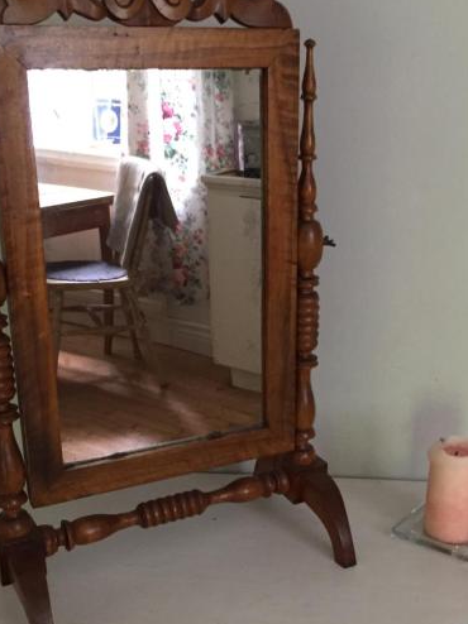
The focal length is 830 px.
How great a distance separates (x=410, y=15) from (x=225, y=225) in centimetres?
42

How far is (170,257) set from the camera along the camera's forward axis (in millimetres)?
1002

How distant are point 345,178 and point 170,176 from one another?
0.35 m

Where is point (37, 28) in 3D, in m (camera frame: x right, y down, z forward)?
(-0.20, -0.28, 0.86)

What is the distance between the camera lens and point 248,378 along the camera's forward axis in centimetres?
108

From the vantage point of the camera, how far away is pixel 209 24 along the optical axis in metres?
1.15

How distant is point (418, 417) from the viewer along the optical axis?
1333 mm

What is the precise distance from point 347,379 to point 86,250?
542 millimetres

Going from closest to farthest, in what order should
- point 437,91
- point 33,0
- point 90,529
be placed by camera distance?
point 33,0 < point 90,529 < point 437,91

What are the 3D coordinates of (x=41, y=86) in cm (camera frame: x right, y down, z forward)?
(-20, -23, 88)

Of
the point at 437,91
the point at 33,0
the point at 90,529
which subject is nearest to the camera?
the point at 33,0

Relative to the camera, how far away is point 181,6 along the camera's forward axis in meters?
0.92

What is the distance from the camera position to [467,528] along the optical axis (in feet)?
3.75

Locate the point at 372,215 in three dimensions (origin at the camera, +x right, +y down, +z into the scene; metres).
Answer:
(0.21, -0.14, 1.25)

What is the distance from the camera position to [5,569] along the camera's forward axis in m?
1.04

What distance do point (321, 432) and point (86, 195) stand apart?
0.61 m

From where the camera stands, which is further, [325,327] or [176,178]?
[325,327]

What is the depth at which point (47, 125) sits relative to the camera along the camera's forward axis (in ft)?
2.91

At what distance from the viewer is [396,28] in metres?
1.18

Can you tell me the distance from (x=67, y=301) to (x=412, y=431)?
651mm

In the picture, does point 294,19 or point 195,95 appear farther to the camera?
point 294,19

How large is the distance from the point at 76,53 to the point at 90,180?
0.13 m
